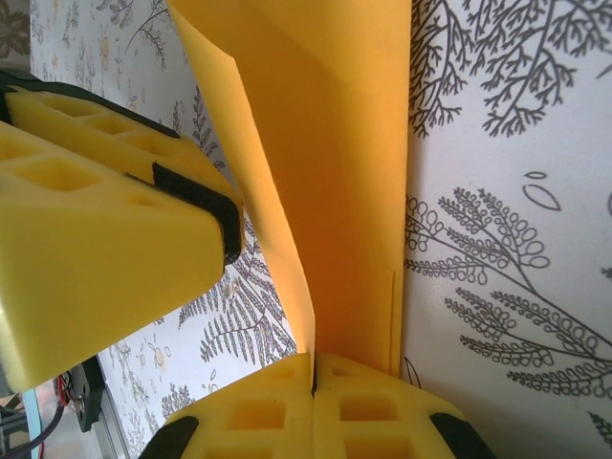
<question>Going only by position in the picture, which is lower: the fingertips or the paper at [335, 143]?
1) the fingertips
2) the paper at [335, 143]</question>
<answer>1)</answer>
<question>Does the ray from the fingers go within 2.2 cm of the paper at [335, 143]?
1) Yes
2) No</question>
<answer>2)</answer>
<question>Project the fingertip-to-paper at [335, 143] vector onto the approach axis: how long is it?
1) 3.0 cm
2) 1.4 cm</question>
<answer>2)</answer>
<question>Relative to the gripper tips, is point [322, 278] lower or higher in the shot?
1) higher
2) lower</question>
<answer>1)</answer>
